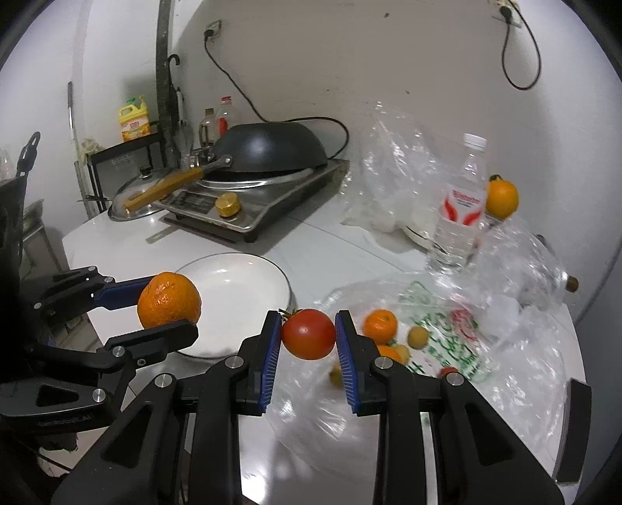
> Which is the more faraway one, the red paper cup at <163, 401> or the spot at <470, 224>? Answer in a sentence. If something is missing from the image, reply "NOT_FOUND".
NOT_FOUND
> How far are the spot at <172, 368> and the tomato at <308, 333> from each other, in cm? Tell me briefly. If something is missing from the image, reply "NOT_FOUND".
About 20.4 centimetres apart.
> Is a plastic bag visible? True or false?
true
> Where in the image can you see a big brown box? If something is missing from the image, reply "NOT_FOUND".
NOT_FOUND
